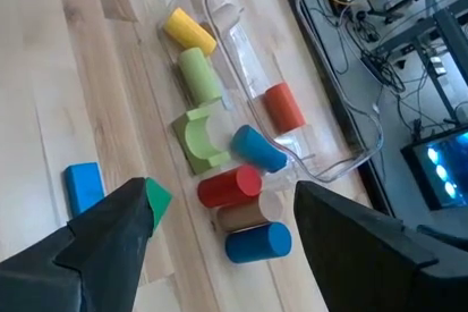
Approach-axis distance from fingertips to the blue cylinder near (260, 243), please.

17.7 centimeters

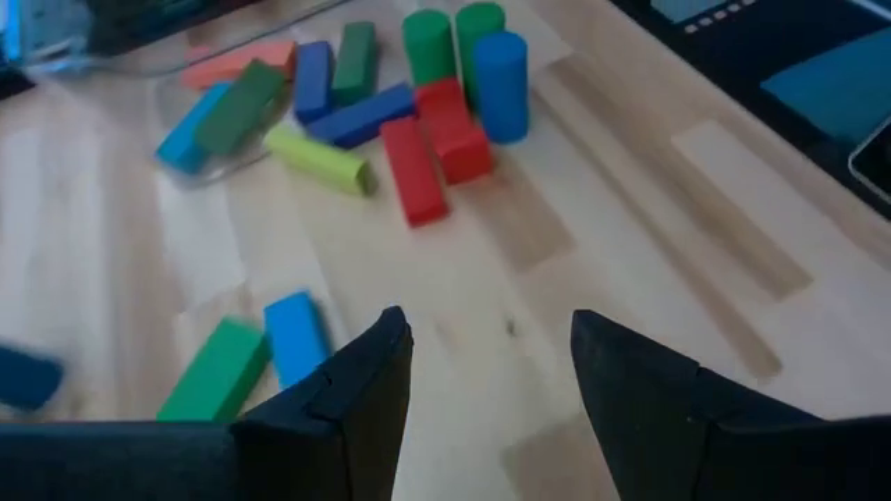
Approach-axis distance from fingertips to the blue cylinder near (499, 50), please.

17.0 centimeters

